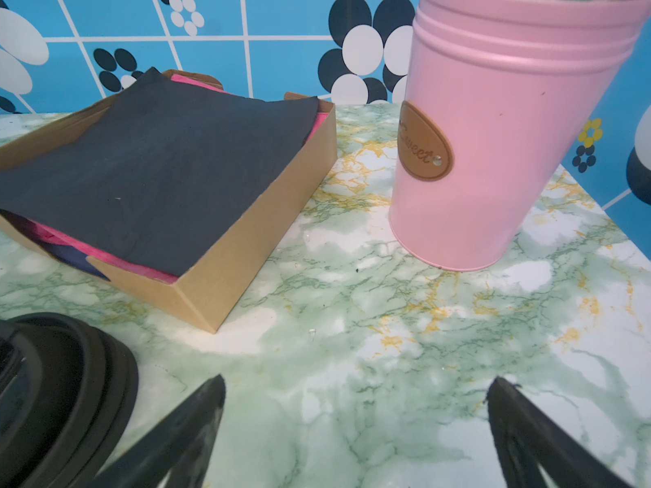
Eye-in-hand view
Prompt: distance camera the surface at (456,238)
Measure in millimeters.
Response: 179

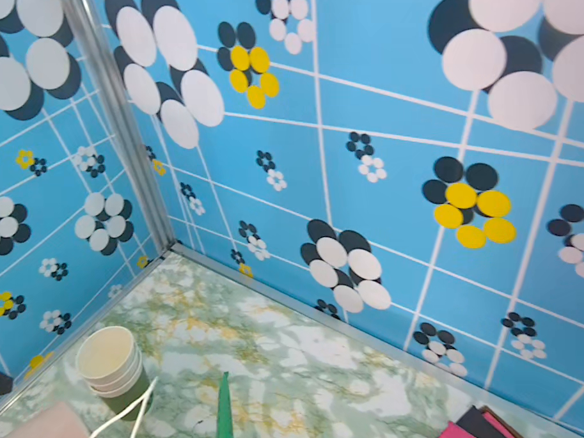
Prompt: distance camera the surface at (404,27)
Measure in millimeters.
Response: 471

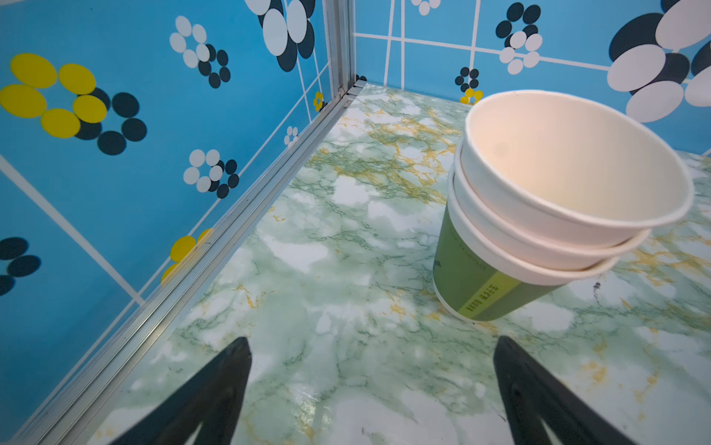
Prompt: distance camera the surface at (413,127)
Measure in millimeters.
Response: 365

